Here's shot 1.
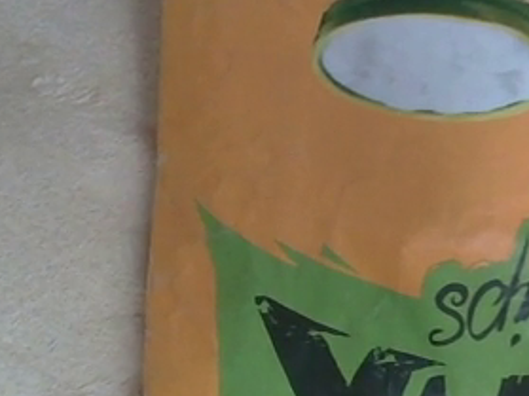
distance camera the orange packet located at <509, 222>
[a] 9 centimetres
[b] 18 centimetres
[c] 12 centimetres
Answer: [c] 12 centimetres
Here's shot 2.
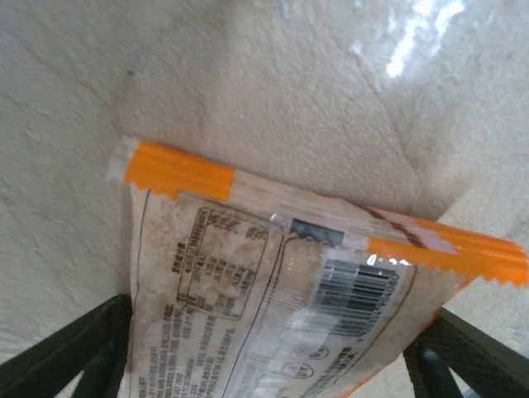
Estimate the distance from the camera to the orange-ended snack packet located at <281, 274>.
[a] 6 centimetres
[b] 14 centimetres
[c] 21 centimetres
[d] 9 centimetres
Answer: [a] 6 centimetres
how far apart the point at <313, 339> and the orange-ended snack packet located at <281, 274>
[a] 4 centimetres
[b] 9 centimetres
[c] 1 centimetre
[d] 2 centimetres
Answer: [d] 2 centimetres
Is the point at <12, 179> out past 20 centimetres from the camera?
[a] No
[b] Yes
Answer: [a] No
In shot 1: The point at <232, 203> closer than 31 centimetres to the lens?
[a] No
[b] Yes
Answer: [b] Yes
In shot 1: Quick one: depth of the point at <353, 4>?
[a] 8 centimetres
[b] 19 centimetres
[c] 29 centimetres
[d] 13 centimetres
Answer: [d] 13 centimetres
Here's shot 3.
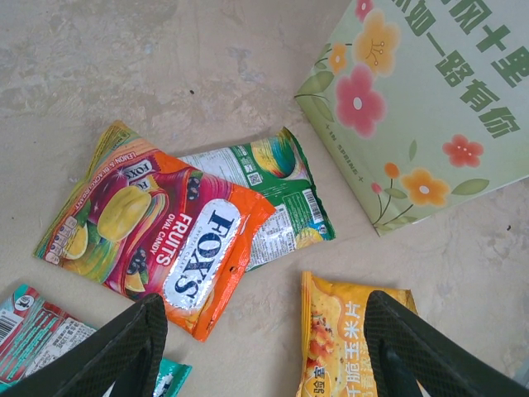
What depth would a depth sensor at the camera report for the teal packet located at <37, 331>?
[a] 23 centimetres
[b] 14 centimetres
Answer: [a] 23 centimetres
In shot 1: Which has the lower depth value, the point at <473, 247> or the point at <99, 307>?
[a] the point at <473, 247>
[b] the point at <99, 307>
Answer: [a] the point at <473, 247>
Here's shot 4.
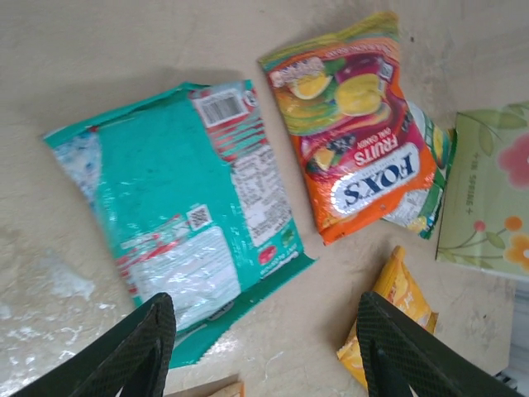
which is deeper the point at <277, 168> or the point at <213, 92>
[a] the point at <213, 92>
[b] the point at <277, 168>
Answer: [b] the point at <277, 168>
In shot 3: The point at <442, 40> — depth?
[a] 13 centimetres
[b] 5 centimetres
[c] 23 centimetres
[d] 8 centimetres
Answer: [c] 23 centimetres
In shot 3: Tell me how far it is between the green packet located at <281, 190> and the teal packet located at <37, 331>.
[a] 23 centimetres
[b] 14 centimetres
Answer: [a] 23 centimetres
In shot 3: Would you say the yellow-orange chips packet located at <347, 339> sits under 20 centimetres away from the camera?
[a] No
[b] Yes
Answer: [a] No
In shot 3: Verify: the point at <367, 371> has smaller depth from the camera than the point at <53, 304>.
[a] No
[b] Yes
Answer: [a] No
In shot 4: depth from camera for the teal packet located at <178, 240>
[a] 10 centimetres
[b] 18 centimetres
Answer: [b] 18 centimetres
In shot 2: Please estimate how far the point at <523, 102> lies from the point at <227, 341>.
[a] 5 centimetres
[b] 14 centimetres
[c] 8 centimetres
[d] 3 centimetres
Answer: [c] 8 centimetres
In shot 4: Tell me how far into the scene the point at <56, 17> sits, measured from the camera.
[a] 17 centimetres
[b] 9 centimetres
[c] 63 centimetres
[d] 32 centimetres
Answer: [a] 17 centimetres
